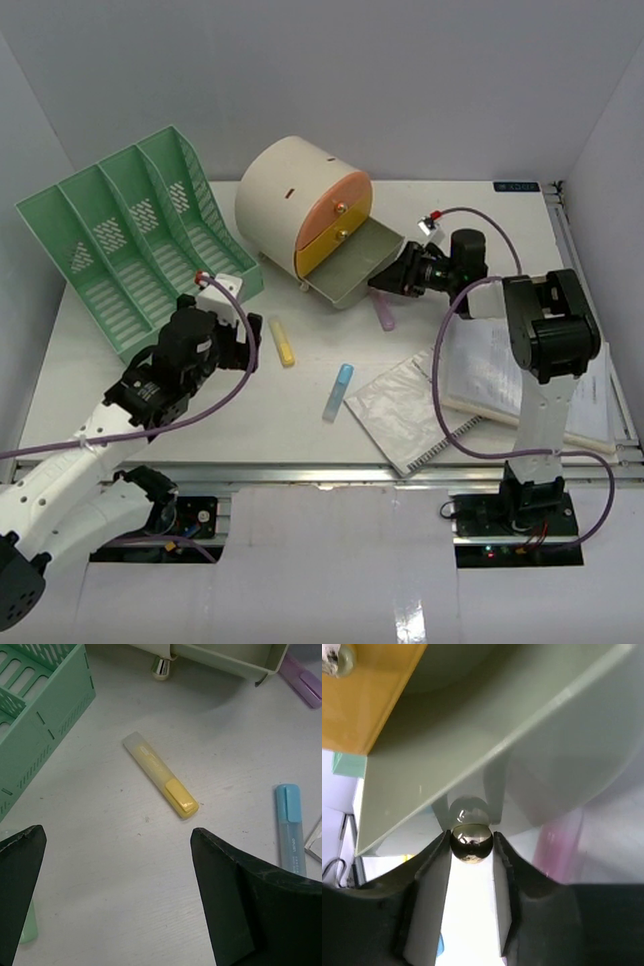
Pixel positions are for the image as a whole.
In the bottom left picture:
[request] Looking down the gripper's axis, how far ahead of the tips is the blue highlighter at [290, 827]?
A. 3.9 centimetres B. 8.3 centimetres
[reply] B. 8.3 centimetres
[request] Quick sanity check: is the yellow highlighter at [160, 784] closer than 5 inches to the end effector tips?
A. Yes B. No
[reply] B. No
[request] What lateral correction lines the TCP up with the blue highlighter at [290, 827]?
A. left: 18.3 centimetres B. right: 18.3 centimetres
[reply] B. right: 18.3 centimetres
